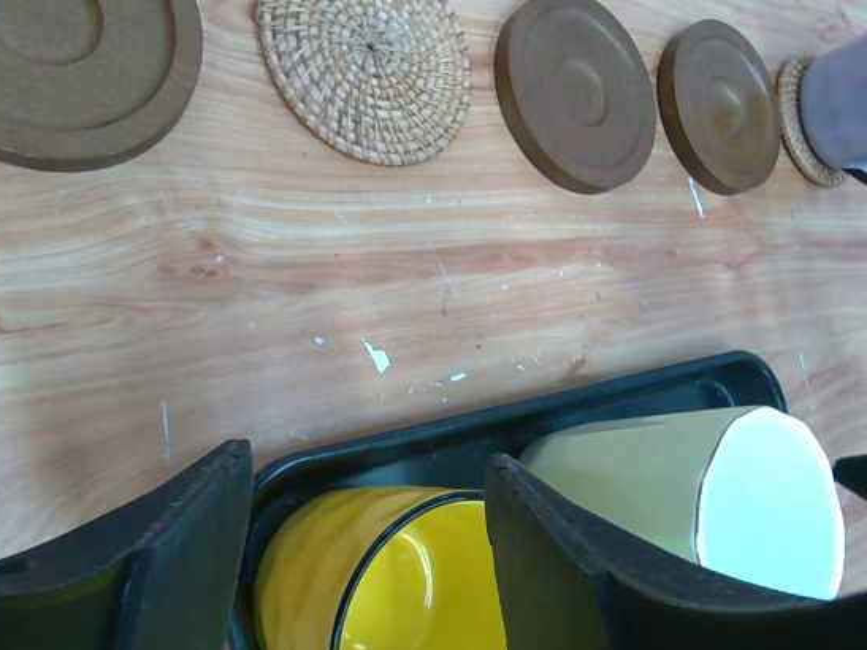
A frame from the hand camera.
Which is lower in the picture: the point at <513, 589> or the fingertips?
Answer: The point at <513, 589>.
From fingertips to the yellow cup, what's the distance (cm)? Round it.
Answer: approx 12 cm
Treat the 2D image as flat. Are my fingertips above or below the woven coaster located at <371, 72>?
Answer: Below.
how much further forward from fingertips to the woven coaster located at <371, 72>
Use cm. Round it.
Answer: 20 cm.
